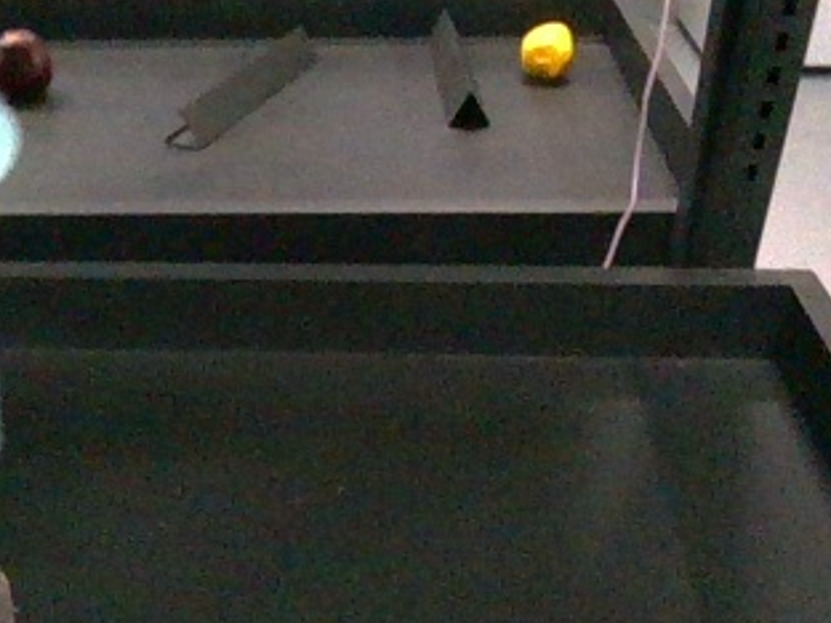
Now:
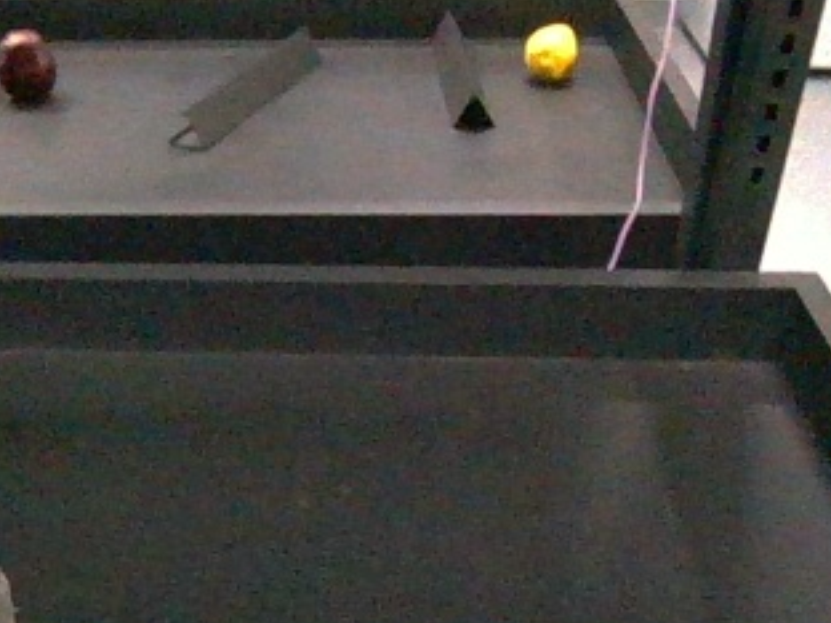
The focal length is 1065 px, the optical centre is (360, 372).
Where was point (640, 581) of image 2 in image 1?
[636, 579]
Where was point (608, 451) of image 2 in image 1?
[604, 449]
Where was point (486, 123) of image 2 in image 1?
[481, 122]
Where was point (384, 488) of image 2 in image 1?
[380, 486]
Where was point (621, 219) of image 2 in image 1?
[616, 217]
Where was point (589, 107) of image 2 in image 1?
[585, 105]
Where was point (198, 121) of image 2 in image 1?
[194, 119]
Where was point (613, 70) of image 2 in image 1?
[609, 67]
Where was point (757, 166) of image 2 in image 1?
[752, 163]
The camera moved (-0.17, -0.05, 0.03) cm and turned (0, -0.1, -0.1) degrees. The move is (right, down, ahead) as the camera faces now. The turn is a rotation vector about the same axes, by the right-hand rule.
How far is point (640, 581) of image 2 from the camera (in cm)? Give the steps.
Match in image 1: (636, 579)
Lens distortion: small
Corrected for the turn = (636, 579) rotated by (0, 0.1, 0.1) degrees = (638, 580)
Shift in x = 638 - 640 = -2 px, too small to triangulate
Depth by eye: about 65.5 cm
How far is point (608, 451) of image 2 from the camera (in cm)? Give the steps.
Match in image 1: (604, 449)
Lens distortion: small
Corrected for the turn = (604, 449) rotated by (0, 0.1, 0.1) degrees = (606, 449)
Shift in x = 606 - 608 = -2 px, too small to triangulate
Depth by eye: about 76.3 cm
